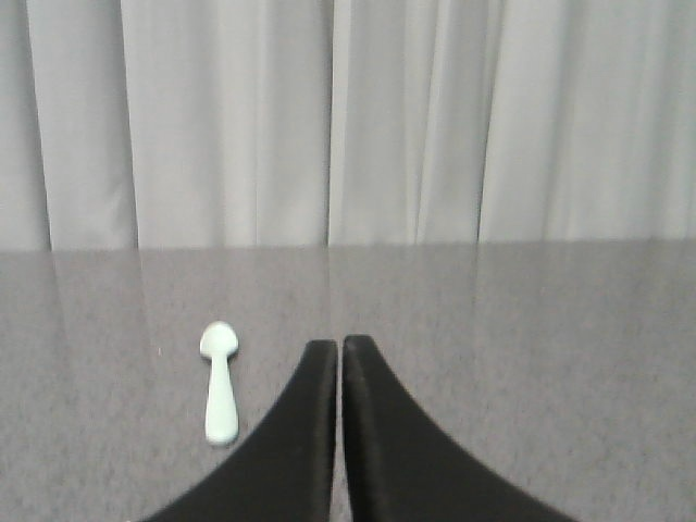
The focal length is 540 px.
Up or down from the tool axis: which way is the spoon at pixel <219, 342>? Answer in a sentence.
To aim directly at the spoon at pixel <219, 342>, the end effector must shift, in its own frame, down.
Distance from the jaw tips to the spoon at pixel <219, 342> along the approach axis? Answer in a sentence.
In the pointing direction, the distance still to close between the jaws and the spoon at pixel <219, 342> is 303 mm.
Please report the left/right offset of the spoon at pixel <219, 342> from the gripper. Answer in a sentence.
Measured sideways from the fingers, the position of the spoon at pixel <219, 342> is 97 mm left.
